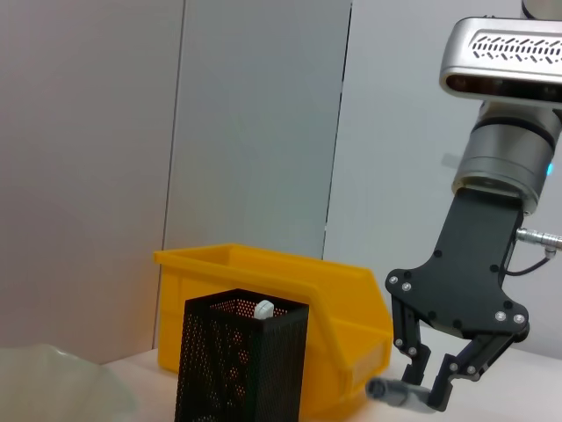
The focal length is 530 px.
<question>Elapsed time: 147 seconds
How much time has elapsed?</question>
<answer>147 seconds</answer>
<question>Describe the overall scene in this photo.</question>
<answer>A robot arm with a dark gripper reaches down on the right side, near a small grey cylindrical object. A yellow bin stands on a white surface with a black mesh holder in front of it. Pale grey panels form the background.</answer>
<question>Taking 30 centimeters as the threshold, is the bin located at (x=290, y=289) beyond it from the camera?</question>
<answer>yes</answer>
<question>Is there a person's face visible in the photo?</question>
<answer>No, there is no face in view.</answer>
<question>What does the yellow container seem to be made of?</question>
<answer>Plastic</answer>
